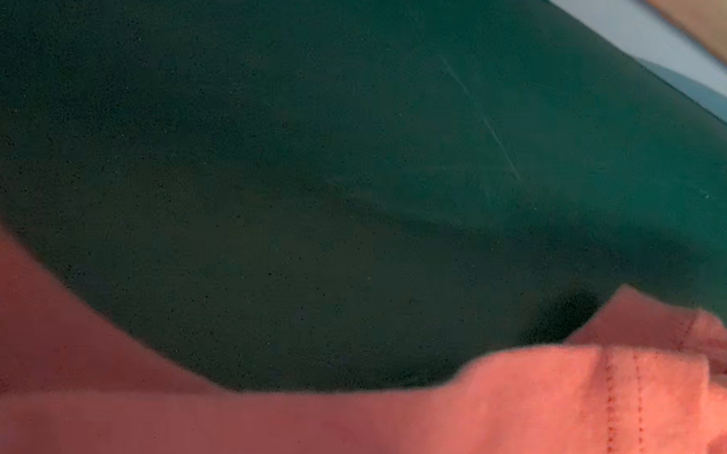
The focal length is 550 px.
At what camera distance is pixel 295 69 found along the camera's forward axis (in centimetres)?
12.2

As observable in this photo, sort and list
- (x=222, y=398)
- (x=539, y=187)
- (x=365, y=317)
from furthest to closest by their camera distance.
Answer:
(x=539, y=187), (x=365, y=317), (x=222, y=398)

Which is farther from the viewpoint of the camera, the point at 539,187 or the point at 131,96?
the point at 539,187

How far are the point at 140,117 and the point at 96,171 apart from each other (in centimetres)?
1.1

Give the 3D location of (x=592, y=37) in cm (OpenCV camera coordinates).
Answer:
(7.0, -5.5, 16.1)

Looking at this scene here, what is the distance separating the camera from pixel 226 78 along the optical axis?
11.7 cm

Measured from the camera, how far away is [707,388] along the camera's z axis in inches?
4.37

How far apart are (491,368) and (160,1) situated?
3.42 inches

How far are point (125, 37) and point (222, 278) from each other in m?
0.041

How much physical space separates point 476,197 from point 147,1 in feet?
0.236

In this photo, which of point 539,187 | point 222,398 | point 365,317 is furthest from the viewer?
point 539,187

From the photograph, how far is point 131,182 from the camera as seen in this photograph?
108 millimetres

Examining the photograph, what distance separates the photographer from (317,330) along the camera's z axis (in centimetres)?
11.3

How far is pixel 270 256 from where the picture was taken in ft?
0.372

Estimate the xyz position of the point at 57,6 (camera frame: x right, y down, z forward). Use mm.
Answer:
(-46, -33, 110)

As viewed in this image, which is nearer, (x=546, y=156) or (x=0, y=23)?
(x=0, y=23)

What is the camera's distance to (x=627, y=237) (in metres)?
0.151

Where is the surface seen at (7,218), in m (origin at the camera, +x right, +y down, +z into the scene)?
(-0.051, 0.000, 0.102)

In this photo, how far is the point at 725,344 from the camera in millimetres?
132

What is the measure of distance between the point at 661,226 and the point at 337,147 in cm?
10.5

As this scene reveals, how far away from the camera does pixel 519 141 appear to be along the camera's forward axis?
0.465 ft

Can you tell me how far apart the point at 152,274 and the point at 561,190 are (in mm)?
97
